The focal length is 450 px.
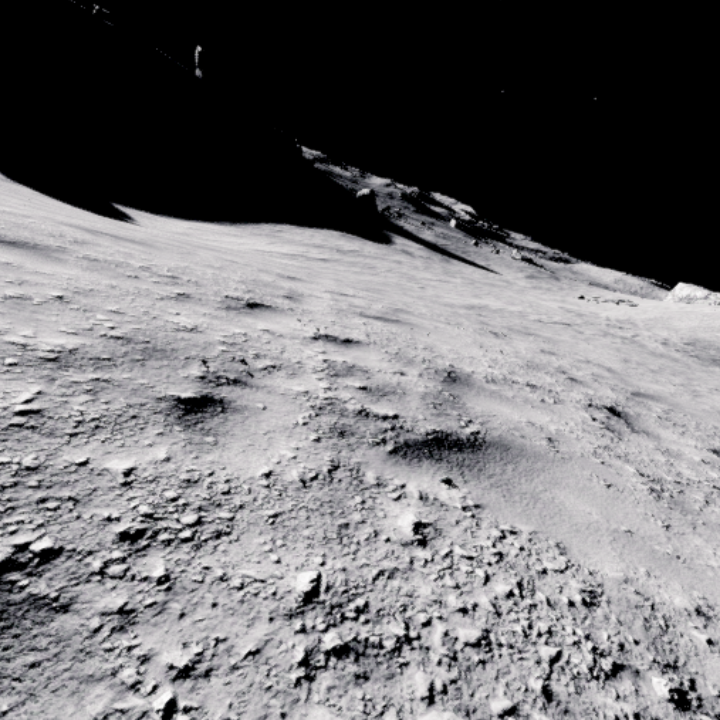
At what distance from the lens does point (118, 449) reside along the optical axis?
5.13ft

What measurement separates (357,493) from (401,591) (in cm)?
49

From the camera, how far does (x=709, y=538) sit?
8.53 ft

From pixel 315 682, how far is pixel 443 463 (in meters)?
1.48

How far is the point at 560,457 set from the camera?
308 centimetres

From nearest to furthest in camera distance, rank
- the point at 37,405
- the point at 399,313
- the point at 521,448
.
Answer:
the point at 37,405
the point at 521,448
the point at 399,313

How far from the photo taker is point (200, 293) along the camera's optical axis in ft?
14.5

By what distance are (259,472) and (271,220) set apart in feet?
139

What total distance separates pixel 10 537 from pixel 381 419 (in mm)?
1890

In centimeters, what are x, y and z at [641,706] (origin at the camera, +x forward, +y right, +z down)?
(128, 76, 94)

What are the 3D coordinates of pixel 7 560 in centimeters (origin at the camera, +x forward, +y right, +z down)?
(102, -82, 47)

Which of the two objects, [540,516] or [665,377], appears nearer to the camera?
[540,516]

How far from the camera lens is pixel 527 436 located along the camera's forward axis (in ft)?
10.8

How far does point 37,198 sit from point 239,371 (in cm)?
1844

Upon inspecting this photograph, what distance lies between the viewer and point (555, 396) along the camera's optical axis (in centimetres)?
502

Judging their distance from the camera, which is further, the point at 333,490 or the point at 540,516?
the point at 540,516

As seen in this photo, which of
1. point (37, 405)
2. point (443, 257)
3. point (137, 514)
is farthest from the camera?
point (443, 257)

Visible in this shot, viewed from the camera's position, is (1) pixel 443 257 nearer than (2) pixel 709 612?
No

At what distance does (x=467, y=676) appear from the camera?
3.84ft

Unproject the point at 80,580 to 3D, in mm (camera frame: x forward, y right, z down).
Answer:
(1046, -663, 521)

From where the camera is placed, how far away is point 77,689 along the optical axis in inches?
32.9

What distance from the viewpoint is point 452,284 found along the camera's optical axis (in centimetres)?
2639

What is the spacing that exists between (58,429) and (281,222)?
143 feet
